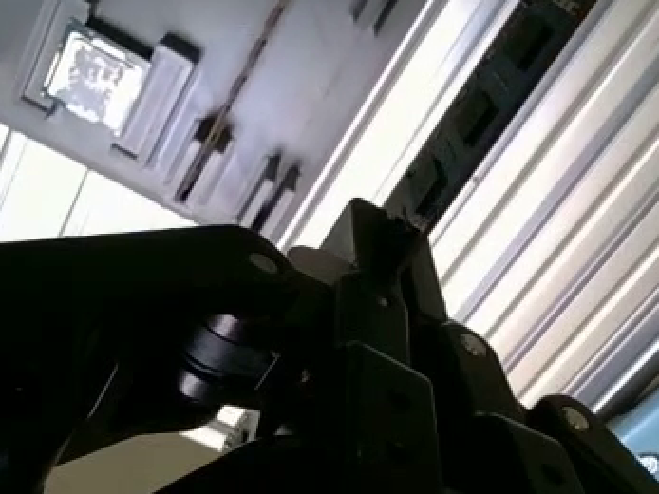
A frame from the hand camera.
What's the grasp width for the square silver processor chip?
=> 1.5 inches
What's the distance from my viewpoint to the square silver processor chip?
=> 12.7 inches
